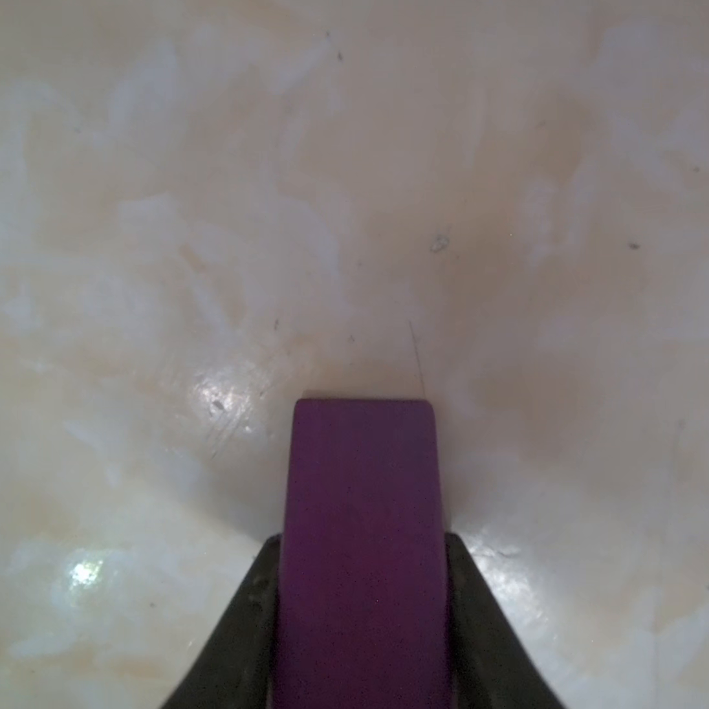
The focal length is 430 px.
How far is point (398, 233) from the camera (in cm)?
8.4
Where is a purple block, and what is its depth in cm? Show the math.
Position in the image: (362, 662)
Opposite edges: (281, 559), (444, 559)
Size in pixels = 444 - 281 = 163 px
Physical size ≈ 2.9 cm
Depth = focal length * physical size / size in pixels = 430 * 2.9 / 163 = 7.7 cm
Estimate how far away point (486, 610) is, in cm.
7.2
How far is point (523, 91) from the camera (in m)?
0.078
